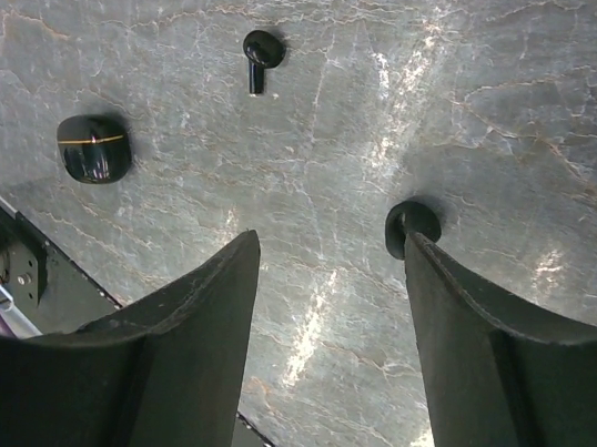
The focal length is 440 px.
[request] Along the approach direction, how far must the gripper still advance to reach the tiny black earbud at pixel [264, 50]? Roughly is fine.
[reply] approx. 4 in
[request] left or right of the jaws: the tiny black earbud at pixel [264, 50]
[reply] left
